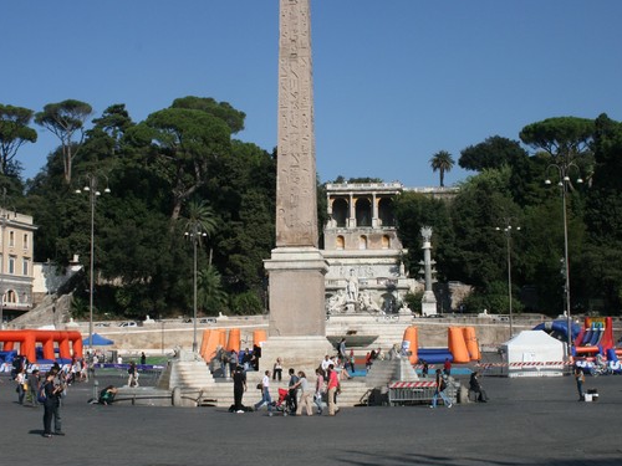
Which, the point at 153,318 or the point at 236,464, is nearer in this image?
the point at 236,464

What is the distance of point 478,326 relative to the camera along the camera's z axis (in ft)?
188

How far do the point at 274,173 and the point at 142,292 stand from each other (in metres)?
12.3

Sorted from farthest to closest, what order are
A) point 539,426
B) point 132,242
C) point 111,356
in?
1. point 132,242
2. point 111,356
3. point 539,426

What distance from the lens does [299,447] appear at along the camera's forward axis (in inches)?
533

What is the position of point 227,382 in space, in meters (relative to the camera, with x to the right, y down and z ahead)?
(-2.13, 3.78, 24.69)

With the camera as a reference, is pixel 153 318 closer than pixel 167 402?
No

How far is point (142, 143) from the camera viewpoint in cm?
6702

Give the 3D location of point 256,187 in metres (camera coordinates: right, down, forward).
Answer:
(-3.63, -3.08, 65.53)

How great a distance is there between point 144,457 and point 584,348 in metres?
28.9

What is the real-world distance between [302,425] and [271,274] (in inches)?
266

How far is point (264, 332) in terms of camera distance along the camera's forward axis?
4697 centimetres

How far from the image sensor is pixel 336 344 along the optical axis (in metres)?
44.1

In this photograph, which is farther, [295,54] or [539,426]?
[295,54]

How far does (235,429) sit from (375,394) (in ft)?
21.8

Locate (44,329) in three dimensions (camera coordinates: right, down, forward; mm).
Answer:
(-10454, 3801, 38176)

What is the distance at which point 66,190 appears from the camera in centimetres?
7305

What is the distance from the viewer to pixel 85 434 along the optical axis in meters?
15.4

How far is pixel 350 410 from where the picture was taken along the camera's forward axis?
20962mm

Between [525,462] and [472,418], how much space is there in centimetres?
664

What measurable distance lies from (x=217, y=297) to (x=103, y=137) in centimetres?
2231

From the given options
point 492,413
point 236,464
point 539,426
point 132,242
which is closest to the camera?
point 236,464

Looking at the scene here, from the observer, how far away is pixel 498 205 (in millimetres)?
69646
